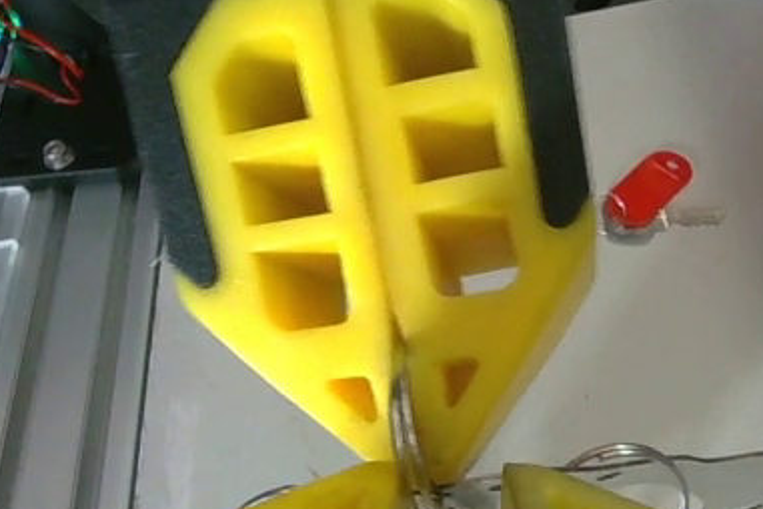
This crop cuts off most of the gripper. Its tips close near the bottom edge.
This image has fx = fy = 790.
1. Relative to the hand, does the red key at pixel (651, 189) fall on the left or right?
Right.
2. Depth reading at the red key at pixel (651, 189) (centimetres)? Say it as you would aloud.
Thirty-five centimetres.
